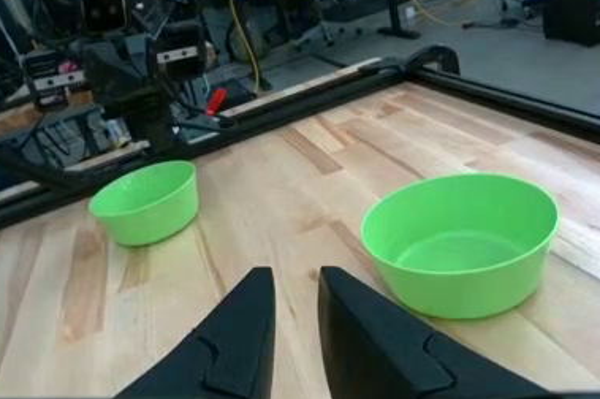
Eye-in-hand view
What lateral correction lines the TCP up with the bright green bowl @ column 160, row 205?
Around 4.1 in to the left.

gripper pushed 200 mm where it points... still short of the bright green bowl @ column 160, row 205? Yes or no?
Yes.

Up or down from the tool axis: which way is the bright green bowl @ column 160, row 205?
The gripper should go down.

